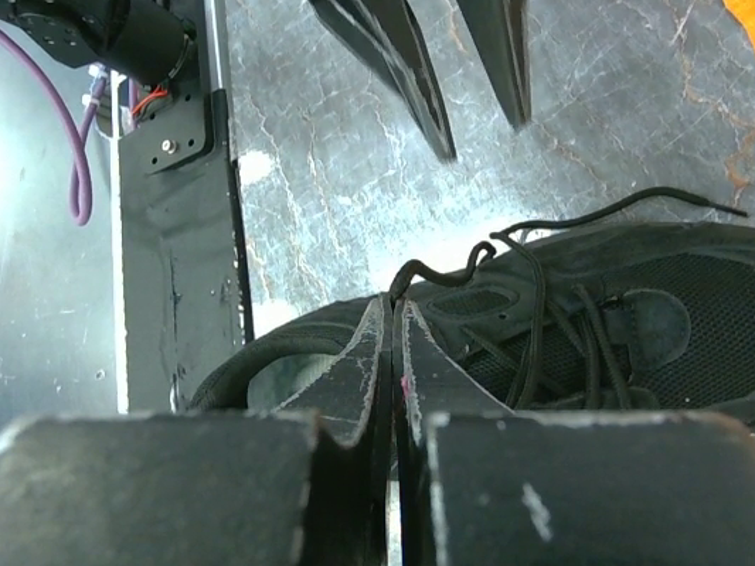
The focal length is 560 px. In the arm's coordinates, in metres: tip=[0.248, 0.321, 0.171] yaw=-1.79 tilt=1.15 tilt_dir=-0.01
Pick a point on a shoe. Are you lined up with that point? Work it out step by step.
Shoe: pixel (727, 319)
Where the gripper would land if lowered vertically: (469, 332)
Error right in the picture ≈ 0.087 m
Error up in the picture ≈ 0.002 m
Picture right, in the arm's axes = (cos(yaw), sin(yaw)) = (cos(-1.79), sin(-1.79)) = (-0.217, -0.976)
Picture up, in the arm's axes = (-sin(yaw), cos(yaw)) = (0.976, -0.217)
Move = error right · picture right + error up · picture up = 0.087 · (-0.217, -0.976) + 0.002 · (0.976, -0.217) = (-0.017, -0.085) m
Target = tip + move = (0.248, 0.321) + (-0.017, -0.085) = (0.231, 0.236) m
Distance to move = √((-0.017)² + (-0.085)²) = 0.087 m
Lined up (within 0.02 m)? 0.087 ≥ 0.02, so no
